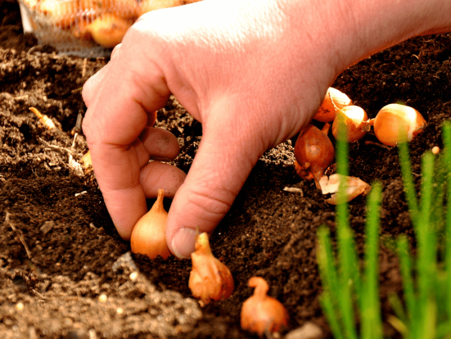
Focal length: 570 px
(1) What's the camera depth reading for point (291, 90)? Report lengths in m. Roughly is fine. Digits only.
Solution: 0.25
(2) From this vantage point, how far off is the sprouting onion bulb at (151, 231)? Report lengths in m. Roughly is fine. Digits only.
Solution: 0.27
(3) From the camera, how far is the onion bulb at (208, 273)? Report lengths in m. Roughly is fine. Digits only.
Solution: 0.23
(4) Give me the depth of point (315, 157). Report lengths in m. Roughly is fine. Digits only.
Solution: 0.28
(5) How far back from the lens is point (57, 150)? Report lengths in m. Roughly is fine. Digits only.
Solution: 0.35
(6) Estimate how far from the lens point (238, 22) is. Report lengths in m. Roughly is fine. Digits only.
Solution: 0.25
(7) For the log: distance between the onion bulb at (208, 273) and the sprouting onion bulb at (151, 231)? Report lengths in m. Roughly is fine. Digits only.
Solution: 0.05
